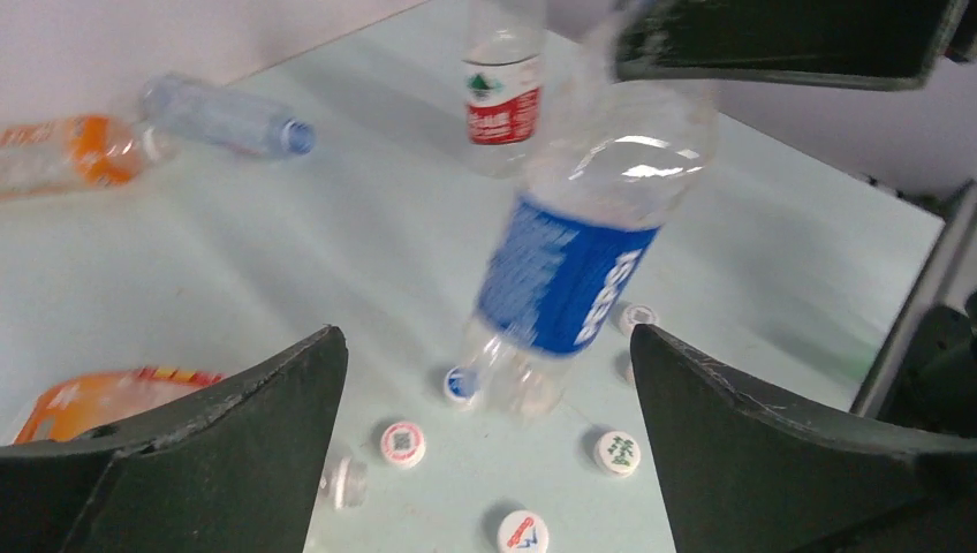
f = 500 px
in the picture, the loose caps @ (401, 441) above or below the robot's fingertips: below
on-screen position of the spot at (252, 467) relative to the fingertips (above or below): below
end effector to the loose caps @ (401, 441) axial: 4.5 cm
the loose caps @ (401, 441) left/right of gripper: left
